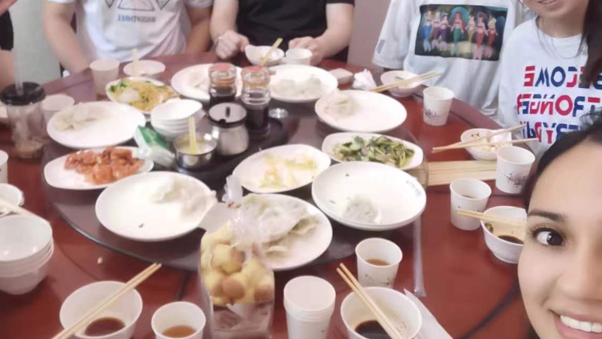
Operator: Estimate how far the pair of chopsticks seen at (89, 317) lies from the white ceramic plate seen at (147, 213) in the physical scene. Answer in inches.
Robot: They're about 10.7 in apart.
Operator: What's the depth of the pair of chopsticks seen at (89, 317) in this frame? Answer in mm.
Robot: Somewhere near 943 mm.
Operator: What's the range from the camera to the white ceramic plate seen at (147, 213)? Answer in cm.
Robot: Maybe 119.4 cm.
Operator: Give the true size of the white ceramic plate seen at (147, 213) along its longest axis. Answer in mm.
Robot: Best guess, 203 mm.
